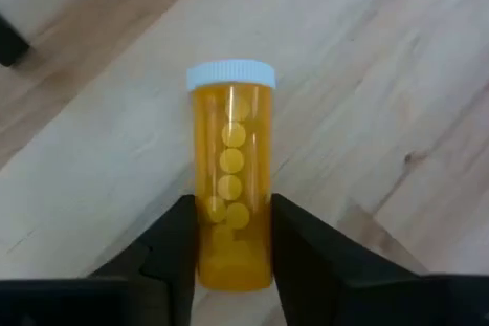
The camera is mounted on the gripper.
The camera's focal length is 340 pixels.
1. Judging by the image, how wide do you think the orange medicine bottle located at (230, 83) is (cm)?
I'd say 2.1 cm.
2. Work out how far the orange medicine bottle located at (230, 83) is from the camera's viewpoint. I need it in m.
The orange medicine bottle located at (230, 83) sits about 0.092 m away.
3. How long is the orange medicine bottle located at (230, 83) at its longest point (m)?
0.062 m end to end.
